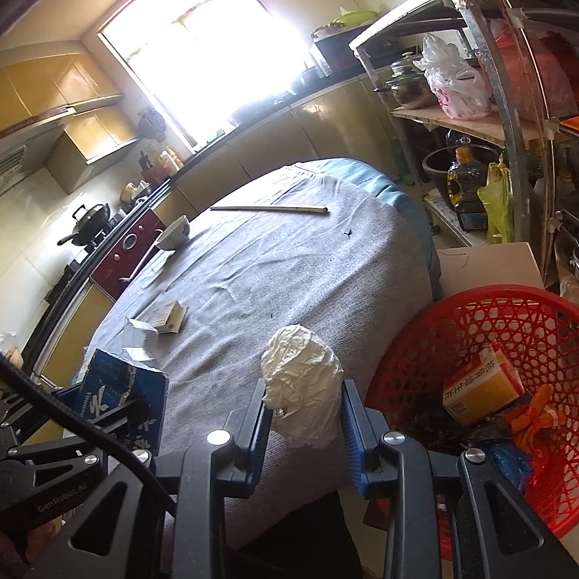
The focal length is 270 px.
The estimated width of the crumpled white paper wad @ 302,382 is 3.0 centimeters.
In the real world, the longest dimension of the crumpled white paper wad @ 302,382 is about 5.1 centimeters.
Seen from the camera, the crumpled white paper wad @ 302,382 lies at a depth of 10.4 centimeters.
